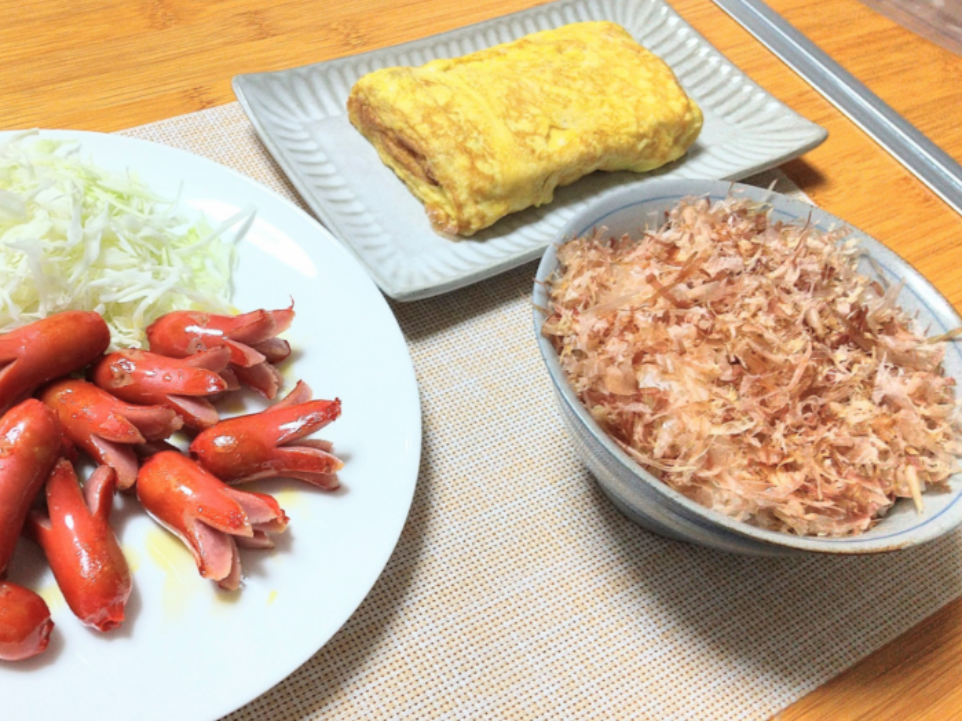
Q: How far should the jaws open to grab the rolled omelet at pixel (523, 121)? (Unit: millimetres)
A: About 61 mm
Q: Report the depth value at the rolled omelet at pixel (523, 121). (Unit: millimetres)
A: About 378 mm
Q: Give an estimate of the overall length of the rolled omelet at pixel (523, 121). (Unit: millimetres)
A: About 118 mm
